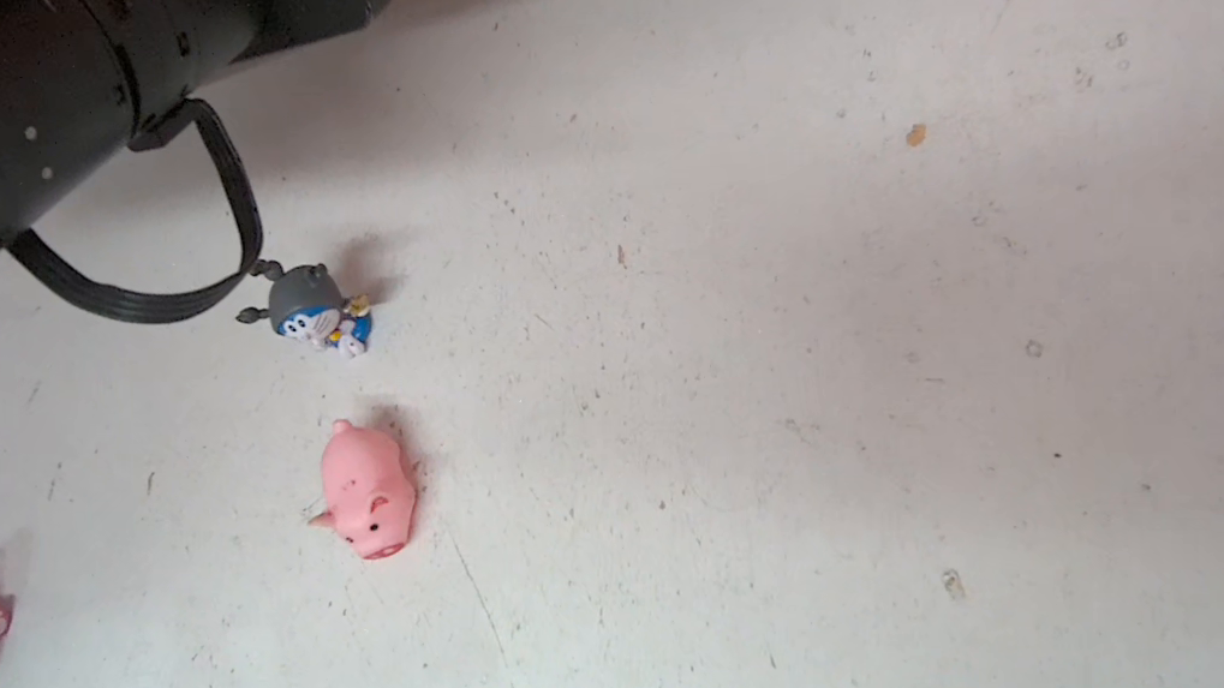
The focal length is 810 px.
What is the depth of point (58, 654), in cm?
38.0
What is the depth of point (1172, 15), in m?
0.257
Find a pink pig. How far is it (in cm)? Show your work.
Pixel: (364, 476)
Endpoints: (323, 484), (414, 498)
Size in the image = sqrt((414 - 323)^2 + (498 - 484)^2) = 92 px
Physical size: about 3.5 cm
Depth = focal length * physical size / size in the image = 810 * 3.5 / 92 = 30.8 cm
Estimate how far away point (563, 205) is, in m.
0.330
